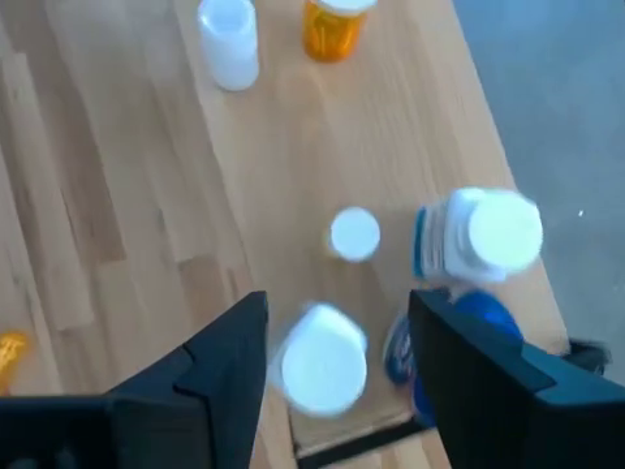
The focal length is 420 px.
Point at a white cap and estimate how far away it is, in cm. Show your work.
Location: (323, 358)
Opposite edges: (291, 407), (355, 322)
Size in the image = sqrt((355 - 291)^2 + (407 - 322)^2) = 106 px
Real size ≈ 4.8 cm
Depth = focal length * real size / size in the image = 420 * 4.8 / 106 = 19.0 cm
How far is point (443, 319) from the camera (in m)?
0.086
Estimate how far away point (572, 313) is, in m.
1.338
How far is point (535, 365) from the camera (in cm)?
6.7
